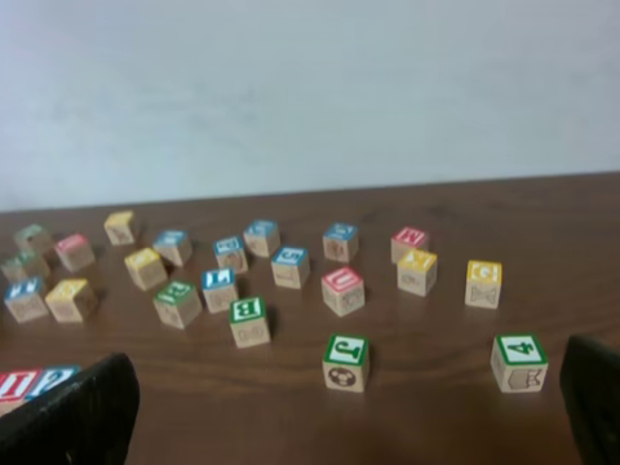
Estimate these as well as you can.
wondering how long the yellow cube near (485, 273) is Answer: 4.1 centimeters.
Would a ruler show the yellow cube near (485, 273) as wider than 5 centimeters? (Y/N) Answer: N.
